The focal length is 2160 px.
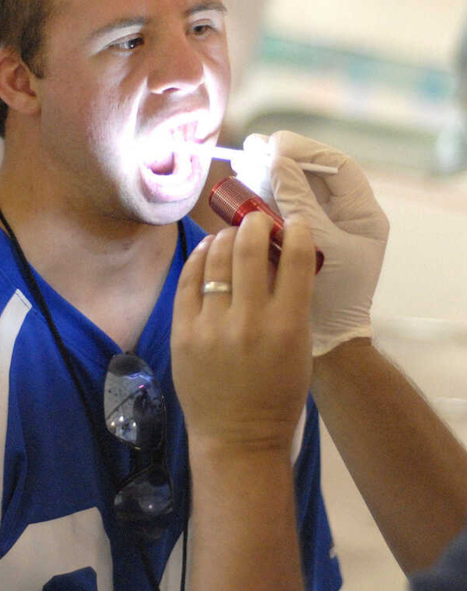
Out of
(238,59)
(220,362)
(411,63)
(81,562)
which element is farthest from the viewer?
(411,63)

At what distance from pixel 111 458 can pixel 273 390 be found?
1.53 feet

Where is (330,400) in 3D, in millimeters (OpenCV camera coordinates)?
(111, 120, 2476)

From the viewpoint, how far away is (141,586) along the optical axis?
239cm

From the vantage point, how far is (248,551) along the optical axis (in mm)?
1880

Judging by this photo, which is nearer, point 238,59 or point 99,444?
point 99,444

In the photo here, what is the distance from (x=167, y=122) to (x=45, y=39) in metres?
0.16

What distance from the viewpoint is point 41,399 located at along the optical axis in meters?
2.30

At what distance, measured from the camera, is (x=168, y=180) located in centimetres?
242

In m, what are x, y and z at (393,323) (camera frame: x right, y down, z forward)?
(0.47, 0.08, 6.38)

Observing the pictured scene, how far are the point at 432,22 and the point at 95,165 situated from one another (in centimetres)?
1027

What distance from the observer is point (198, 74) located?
91.8 inches

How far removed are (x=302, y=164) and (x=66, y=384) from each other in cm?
37

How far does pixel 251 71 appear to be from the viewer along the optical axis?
1027 centimetres

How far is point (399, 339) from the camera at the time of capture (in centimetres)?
635

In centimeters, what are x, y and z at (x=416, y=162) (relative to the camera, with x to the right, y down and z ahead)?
(49, -36, 582)

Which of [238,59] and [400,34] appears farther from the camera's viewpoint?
[400,34]

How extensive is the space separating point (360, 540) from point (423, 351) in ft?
5.29

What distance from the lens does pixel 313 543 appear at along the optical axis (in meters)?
2.71

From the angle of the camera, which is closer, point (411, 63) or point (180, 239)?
point (180, 239)

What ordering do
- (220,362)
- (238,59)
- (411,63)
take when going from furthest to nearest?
(411,63) > (238,59) > (220,362)

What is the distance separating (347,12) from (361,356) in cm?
1033

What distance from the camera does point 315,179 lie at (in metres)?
2.57
